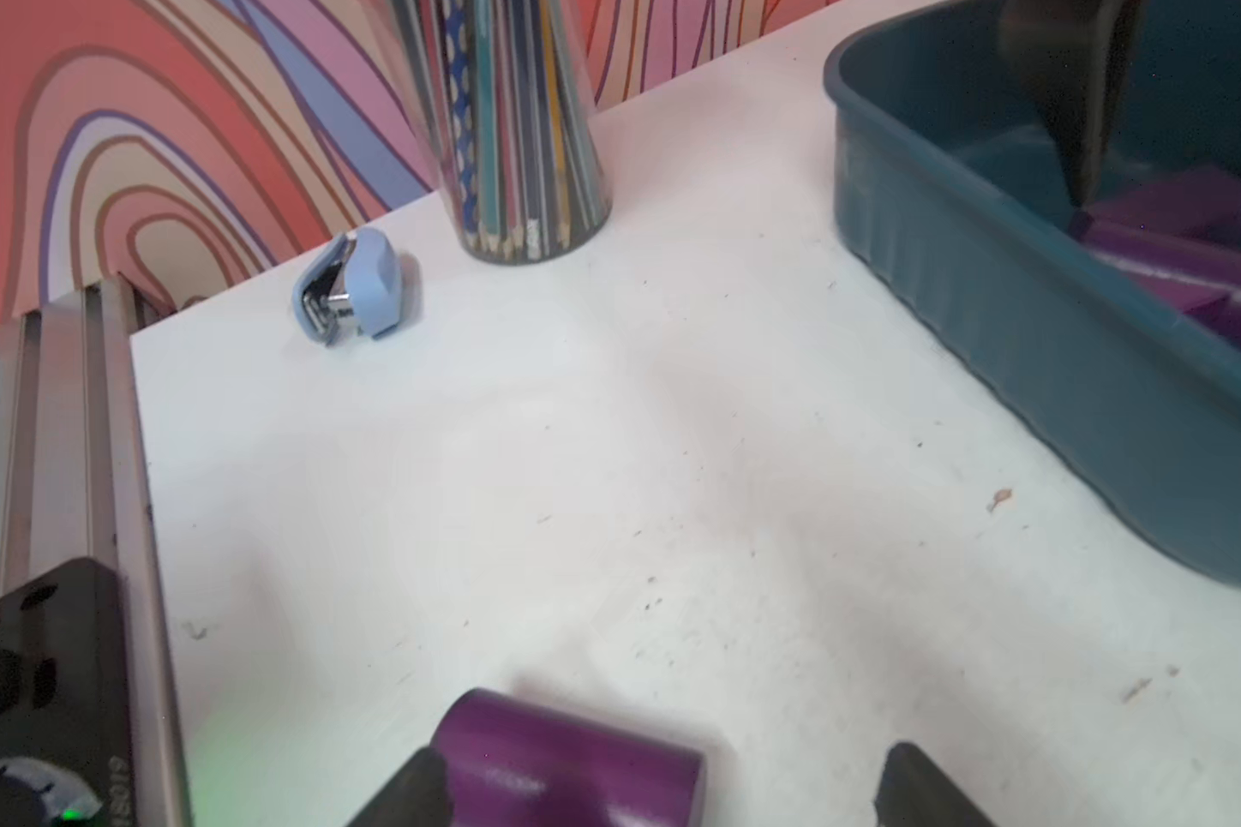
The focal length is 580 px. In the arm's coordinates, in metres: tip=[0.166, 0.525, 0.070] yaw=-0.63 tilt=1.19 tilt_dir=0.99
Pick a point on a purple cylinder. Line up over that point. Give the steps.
Purple cylinder: at (571, 795)
Going straight down, the gripper lands at: (682, 822)
Gap right in the image ≈ -0.024 m
Gap up in the image ≈ 0.005 m
Image right, in the arm's axes = (cos(yaw), sin(yaw)) = (cos(-0.63), sin(-0.63)) = (0.808, -0.589)
Image up, in the arm's axes = (-sin(yaw), cos(yaw)) = (0.589, 0.808)
Move = gap right × image right + gap up × image up = -0.024 × (0.808, -0.589) + 0.005 × (0.589, 0.808) = (-0.016, 0.018) m
Goal = tip + move = (0.166, 0.525) + (-0.016, 0.018) = (0.150, 0.543) m
Distance to move = √((-0.016)² + 0.018²) = 0.024 m
Lined up before moving (within 0.02 m)? 0.024 ≥ 0.02, so no
